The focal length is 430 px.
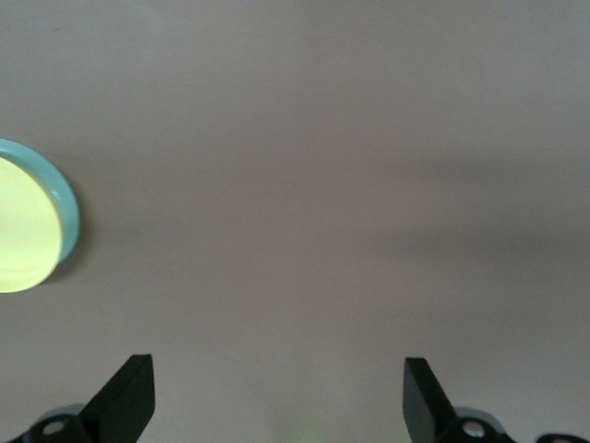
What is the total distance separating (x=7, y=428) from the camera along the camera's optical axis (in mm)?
672

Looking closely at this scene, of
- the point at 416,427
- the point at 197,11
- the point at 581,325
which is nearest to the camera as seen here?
the point at 416,427

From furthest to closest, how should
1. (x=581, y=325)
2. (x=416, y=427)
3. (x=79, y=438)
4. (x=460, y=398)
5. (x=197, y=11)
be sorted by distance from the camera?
(x=460, y=398) > (x=581, y=325) > (x=197, y=11) > (x=416, y=427) > (x=79, y=438)

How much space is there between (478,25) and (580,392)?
20.57 inches

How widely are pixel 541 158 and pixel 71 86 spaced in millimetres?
562

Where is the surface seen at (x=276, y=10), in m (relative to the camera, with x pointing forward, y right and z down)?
(0.459, -0.020, -0.231)

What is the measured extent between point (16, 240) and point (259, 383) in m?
0.375

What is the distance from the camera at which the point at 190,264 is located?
56.4cm

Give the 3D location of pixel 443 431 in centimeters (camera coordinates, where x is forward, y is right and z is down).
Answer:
(10.7, 3.8, 5.4)

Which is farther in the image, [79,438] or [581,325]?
[581,325]

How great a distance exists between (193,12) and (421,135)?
292 mm

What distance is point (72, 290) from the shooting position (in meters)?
0.590

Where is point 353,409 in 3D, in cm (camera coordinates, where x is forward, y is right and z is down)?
(62.3, 8.7, 27.6)

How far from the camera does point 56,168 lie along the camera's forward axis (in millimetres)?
536

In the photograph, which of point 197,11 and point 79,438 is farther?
point 197,11

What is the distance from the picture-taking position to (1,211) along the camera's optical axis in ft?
1.781

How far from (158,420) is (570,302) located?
0.613 meters

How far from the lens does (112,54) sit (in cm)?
48.7

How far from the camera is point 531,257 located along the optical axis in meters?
0.531

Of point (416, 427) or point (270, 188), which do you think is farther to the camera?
point (270, 188)

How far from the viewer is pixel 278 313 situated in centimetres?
57.9

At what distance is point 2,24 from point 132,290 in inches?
13.69

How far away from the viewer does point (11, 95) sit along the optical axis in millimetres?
510
